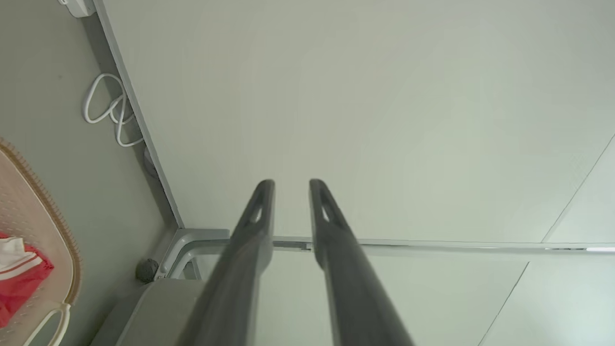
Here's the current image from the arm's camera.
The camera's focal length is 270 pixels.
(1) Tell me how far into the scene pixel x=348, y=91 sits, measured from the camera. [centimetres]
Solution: Roughly 62.3 cm.
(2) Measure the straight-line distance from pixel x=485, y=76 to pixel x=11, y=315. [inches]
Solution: They're about 36.9 in apart.
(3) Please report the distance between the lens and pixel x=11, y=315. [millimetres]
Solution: Maybe 355 mm.
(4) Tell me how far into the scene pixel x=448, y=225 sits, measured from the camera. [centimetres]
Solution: Its depth is about 83.7 cm.
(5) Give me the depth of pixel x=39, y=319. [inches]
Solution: It's 14.1 in away.
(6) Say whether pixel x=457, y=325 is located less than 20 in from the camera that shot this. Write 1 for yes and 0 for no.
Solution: 0
